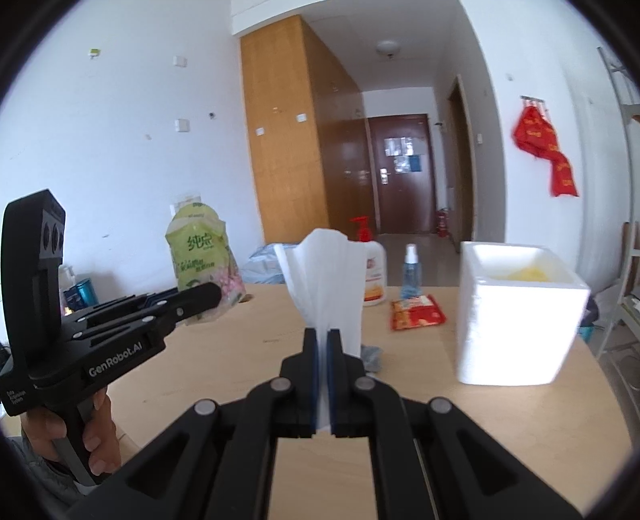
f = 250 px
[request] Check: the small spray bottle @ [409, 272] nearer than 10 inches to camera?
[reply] no
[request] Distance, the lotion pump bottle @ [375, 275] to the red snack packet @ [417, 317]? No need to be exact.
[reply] I'd say 5 inches.
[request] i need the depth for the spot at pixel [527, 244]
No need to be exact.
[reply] The spot at pixel [527, 244] sits about 48 inches away.
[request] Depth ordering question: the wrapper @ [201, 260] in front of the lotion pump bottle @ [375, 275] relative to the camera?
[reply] yes
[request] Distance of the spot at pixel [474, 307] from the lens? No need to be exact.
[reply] The camera is 9 inches from the spot at pixel [474, 307].
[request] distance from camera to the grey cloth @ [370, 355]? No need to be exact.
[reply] 14 inches.
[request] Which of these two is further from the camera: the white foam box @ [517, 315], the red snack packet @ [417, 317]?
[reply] Farther: the red snack packet
